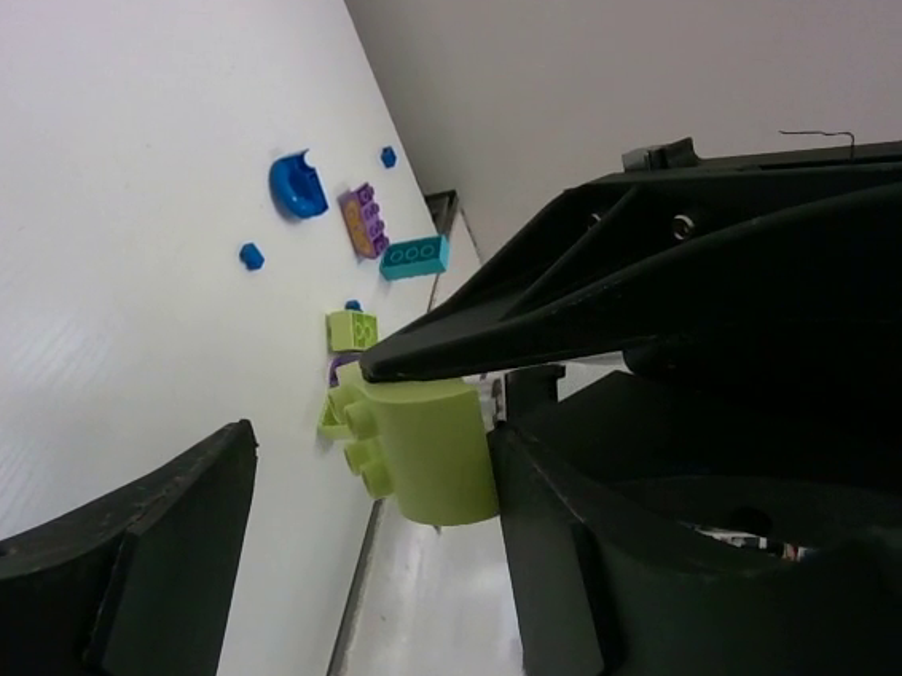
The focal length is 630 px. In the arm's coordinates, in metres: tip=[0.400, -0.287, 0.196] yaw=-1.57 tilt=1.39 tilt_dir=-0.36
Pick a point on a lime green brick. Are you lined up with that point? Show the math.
Lime green brick: pixel (351, 327)
Where the gripper would land if lowered vertically: (369, 437)
Offset right in the image ~ 0.272 m, after correcting for the viewing angle (in raw pixels, the point is left of the landing spot)
Offset up in the image ~ 0.145 m
Image right, in the arm's axes = (cos(yaw), sin(yaw)) = (cos(-1.57), sin(-1.57)) = (0.001, -1.000)
Image up, in the arm's axes = (-sin(yaw), cos(yaw)) = (1.000, 0.001)
Move = offset right * image right + offset up * image up = 0.272 * (0.001, -1.000) + 0.145 * (1.000, 0.001) = (0.145, -0.272) m
Target = tip + move = (0.400, -0.287) + (0.145, -0.272) = (0.545, -0.559) m
Distance to move = sqrt(0.145**2 + (-0.272)**2) = 0.308 m
Lined up (within 0.02 m)? 0.308 >= 0.02, so no
